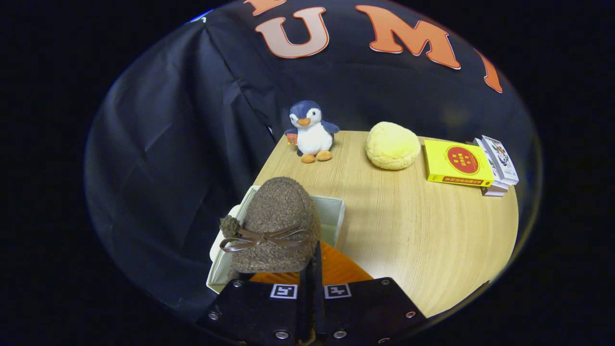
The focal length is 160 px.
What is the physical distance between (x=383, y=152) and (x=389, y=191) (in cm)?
12.4

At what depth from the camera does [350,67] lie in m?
0.44

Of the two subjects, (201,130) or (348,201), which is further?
(201,130)

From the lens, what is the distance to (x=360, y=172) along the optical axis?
47.0 centimetres

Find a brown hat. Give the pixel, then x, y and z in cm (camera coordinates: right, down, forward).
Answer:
(276, 226), at (-3.0, 4.5, 12.5)

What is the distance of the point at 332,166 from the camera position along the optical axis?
20.25 inches

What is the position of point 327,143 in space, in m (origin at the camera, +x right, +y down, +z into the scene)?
(0.052, -0.137, 0.510)

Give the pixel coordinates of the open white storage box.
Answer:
[331, 216]

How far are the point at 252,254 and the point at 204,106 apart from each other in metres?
0.88

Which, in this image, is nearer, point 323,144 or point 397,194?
point 397,194

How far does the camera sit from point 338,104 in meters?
0.63

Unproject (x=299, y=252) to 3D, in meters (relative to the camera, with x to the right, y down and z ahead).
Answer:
(-0.009, 0.061, 0.103)

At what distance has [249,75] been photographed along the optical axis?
62.8cm

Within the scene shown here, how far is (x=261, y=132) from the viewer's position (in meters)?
0.91

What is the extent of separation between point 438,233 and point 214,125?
1081 mm

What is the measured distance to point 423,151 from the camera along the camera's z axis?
0.45 meters

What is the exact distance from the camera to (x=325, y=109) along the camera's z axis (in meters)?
0.69

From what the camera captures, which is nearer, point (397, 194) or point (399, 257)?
point (399, 257)

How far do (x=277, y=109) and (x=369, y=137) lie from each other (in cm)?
64.8
